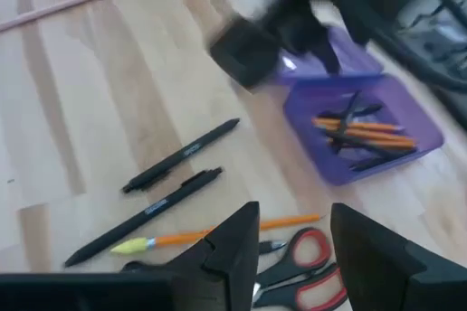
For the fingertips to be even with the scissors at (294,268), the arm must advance 4.5 inches.
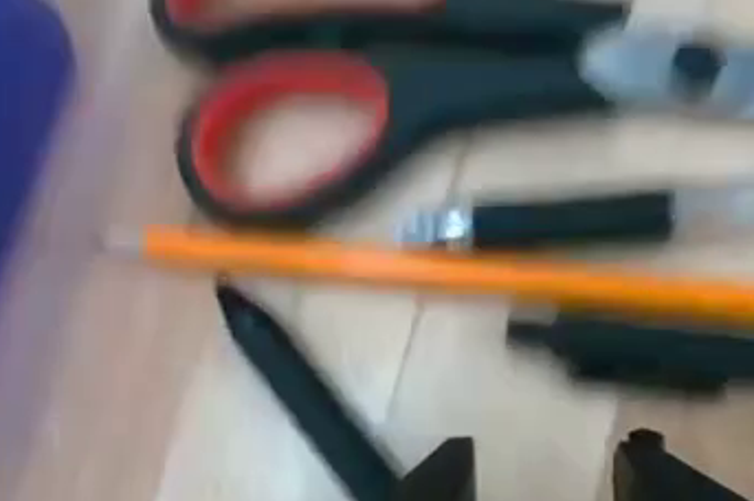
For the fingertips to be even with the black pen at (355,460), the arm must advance 1.0 inches.
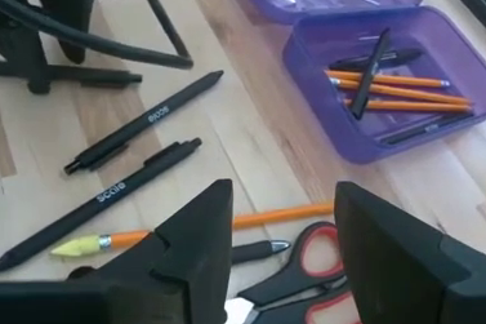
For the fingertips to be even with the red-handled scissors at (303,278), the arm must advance 4.6 inches.
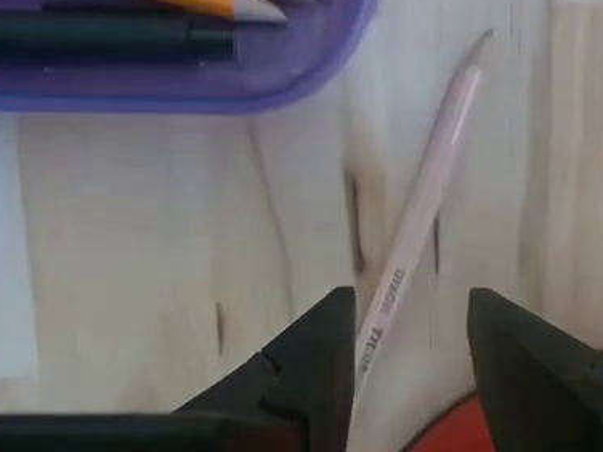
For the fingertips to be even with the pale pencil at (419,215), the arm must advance 1.2 inches.
